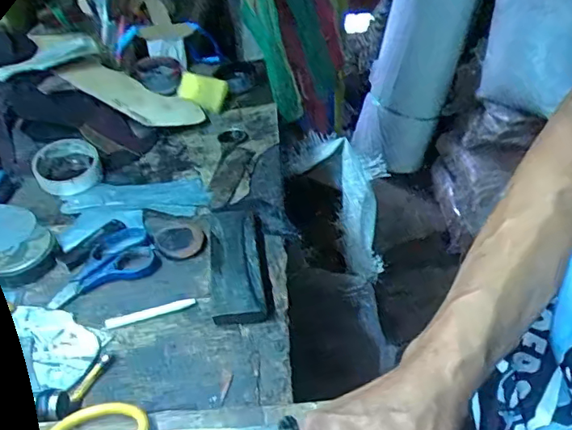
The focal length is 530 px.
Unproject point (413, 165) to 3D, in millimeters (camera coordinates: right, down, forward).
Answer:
(486, -190, 2014)

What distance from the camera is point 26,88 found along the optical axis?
762mm

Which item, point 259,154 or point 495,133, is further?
point 495,133

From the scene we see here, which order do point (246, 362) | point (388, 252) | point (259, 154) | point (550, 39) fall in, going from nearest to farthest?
point (246, 362), point (259, 154), point (550, 39), point (388, 252)

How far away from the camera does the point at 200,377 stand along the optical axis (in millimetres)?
456

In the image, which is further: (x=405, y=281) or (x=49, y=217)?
(x=405, y=281)

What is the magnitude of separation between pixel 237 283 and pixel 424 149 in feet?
5.32

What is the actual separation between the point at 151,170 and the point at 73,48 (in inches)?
10.95

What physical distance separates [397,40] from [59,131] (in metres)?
1.31

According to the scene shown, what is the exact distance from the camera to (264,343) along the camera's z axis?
0.48 m

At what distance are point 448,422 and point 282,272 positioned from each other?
0.28 metres

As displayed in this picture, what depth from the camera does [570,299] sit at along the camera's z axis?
1.055 ft

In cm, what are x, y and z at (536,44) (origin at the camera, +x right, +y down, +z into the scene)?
(73.7, -50.1, 155.5)

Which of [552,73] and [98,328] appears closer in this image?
[98,328]

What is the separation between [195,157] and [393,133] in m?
1.33

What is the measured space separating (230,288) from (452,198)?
1.45 meters

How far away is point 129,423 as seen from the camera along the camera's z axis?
0.39 metres

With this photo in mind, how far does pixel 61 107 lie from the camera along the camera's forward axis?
777 millimetres

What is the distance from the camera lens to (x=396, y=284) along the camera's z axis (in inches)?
66.58

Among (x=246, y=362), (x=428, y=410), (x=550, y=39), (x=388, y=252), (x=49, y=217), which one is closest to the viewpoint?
(x=428, y=410)

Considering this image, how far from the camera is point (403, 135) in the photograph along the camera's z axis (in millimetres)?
1962

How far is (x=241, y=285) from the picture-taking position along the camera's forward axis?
51.9cm

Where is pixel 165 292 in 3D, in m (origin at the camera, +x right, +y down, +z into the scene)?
(-0.122, 0.078, 0.532)
